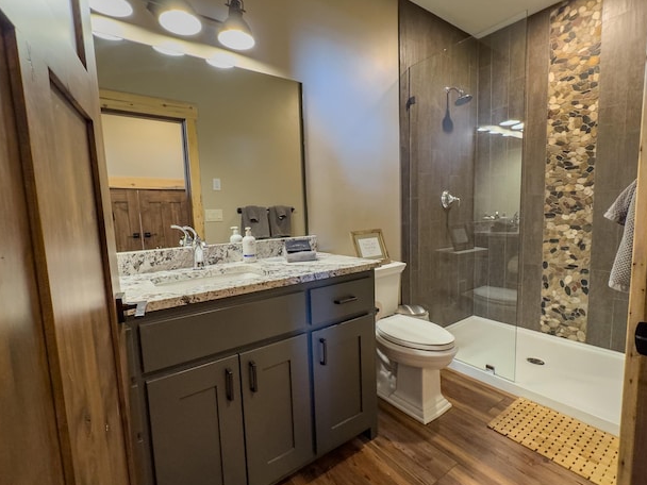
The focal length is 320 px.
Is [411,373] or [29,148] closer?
[29,148]

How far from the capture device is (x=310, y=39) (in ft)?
6.33

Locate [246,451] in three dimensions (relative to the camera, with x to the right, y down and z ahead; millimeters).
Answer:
(-300, 812, 1219)

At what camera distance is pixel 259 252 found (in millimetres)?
1830

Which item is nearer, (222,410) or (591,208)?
(222,410)

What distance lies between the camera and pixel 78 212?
0.53 meters

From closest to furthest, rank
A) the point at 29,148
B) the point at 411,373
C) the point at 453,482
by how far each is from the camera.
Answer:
the point at 29,148, the point at 453,482, the point at 411,373

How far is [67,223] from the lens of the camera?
0.46m

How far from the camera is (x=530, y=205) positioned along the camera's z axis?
2627mm

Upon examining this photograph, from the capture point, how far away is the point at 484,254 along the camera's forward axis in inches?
111

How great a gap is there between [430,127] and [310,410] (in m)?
2.26

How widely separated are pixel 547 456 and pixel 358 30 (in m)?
2.63

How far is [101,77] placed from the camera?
53.2 inches

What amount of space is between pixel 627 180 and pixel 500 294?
117cm

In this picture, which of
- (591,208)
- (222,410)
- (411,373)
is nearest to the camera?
(222,410)

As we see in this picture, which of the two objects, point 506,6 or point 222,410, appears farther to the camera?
point 506,6

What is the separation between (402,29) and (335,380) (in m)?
2.44

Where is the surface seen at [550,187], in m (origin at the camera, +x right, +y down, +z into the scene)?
(1.79, -0.43, 2.52)

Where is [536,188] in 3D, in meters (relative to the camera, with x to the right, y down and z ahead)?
(1.74, -0.44, 2.59)

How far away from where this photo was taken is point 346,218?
2171mm

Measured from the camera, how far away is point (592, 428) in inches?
65.6

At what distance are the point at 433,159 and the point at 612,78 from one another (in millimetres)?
1217

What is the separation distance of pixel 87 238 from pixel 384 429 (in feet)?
5.65
